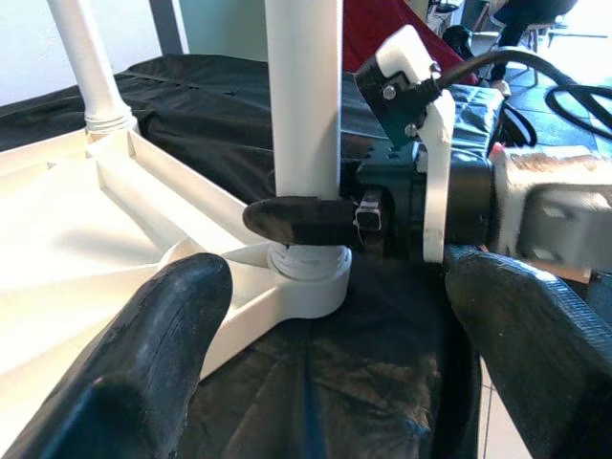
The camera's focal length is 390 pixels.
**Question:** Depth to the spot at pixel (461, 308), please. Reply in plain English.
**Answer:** Close to 9.6 centimetres.

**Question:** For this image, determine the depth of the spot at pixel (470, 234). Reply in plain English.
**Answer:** I'd say 19.4 centimetres.

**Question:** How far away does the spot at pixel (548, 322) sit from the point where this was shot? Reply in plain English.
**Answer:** The camera is 6.7 centimetres from the spot at pixel (548, 322).

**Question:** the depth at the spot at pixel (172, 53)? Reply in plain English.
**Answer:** It's roughly 81.0 centimetres from the lens.

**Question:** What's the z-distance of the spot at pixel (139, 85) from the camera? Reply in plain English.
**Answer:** About 59.9 centimetres.

